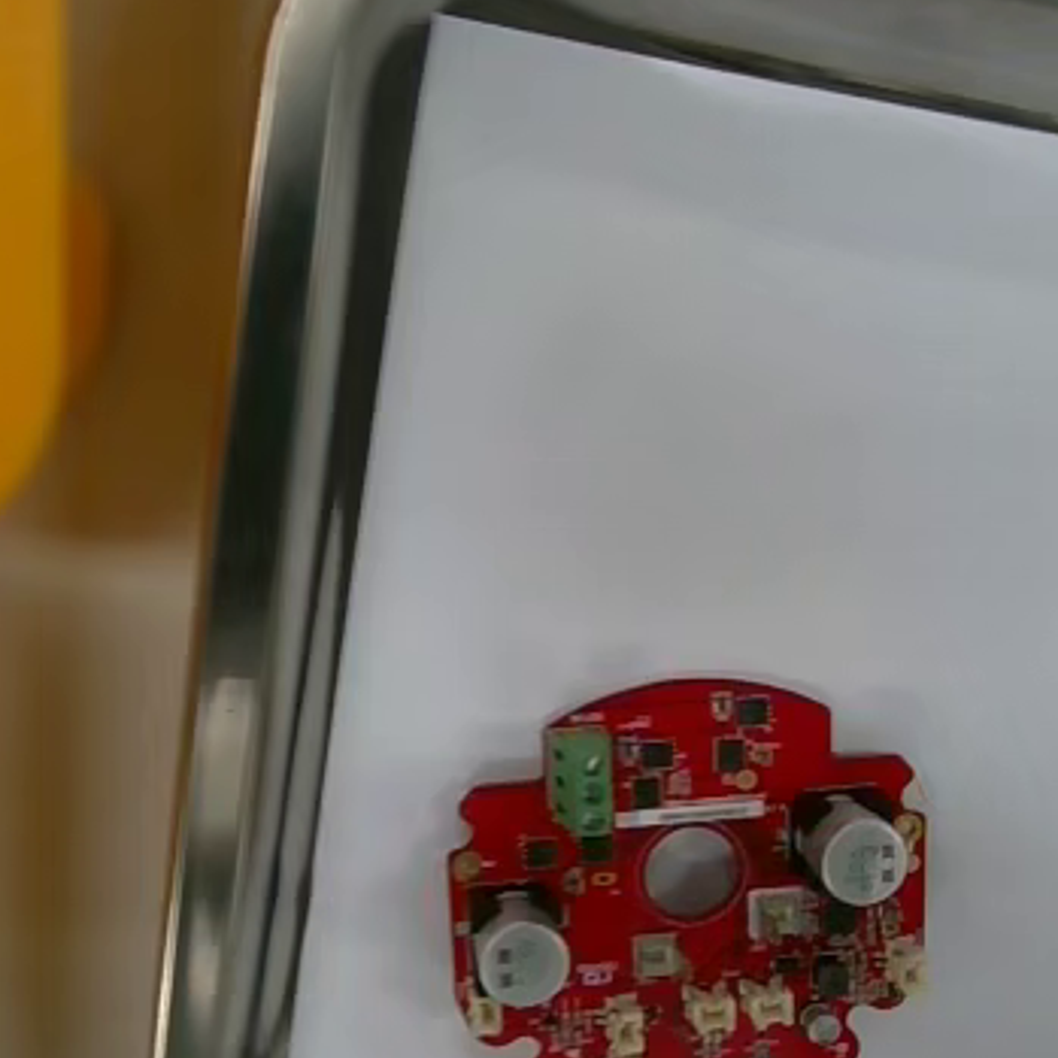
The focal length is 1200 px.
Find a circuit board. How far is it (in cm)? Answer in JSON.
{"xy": [668, 904], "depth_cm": 22.6}
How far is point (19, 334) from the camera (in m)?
0.13
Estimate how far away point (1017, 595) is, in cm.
22.1
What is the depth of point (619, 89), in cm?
18.7
